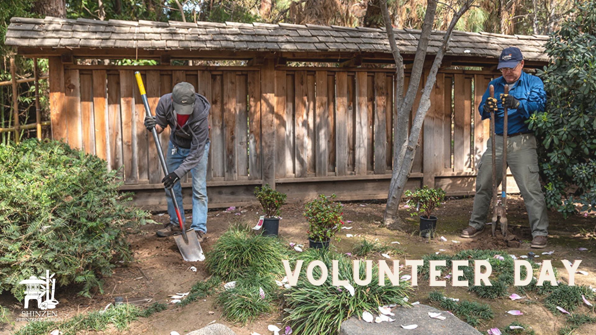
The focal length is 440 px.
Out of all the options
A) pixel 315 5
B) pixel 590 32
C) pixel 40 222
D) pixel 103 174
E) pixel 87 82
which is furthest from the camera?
pixel 315 5

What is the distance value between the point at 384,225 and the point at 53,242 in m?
4.02

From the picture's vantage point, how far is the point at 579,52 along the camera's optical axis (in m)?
4.97

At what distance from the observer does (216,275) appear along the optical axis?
4.20m

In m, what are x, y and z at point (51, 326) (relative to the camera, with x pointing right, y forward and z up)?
(-1.82, 3.24, -1.17)

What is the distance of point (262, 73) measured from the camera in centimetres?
691

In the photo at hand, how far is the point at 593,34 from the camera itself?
5395 mm

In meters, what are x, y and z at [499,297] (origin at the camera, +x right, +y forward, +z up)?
(1.72, 3.76, -1.12)

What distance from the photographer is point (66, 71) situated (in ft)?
20.6

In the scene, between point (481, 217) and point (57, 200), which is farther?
point (481, 217)

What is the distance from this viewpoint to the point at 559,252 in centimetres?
492

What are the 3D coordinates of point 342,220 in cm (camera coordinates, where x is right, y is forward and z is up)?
(63, 624, -75)

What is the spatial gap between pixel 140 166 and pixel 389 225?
378 cm

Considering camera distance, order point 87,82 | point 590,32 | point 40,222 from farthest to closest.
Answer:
point 87,82
point 590,32
point 40,222

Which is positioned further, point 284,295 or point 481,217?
point 481,217

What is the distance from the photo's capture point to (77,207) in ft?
12.1

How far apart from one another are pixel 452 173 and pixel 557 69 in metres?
2.86

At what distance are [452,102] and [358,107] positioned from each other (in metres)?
1.95

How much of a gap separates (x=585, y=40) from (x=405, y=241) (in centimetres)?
314

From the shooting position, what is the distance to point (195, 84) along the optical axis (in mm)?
6797

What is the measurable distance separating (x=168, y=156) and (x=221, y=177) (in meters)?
1.61

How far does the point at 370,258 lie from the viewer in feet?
15.5

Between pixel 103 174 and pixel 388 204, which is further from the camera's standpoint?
pixel 388 204
